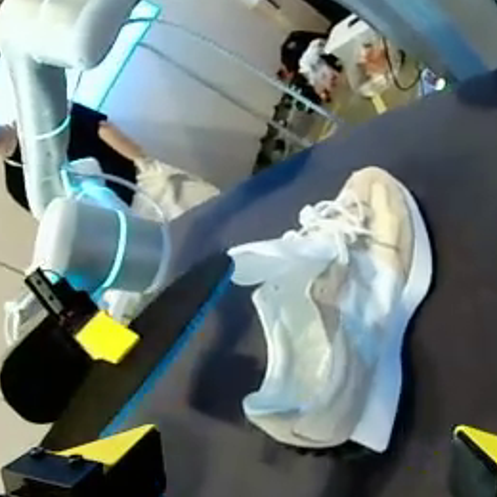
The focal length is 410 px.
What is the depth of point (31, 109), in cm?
50.7
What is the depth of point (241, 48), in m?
2.533
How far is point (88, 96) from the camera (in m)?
1.638
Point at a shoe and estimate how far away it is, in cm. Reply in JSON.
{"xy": [343, 280], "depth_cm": 31.8}
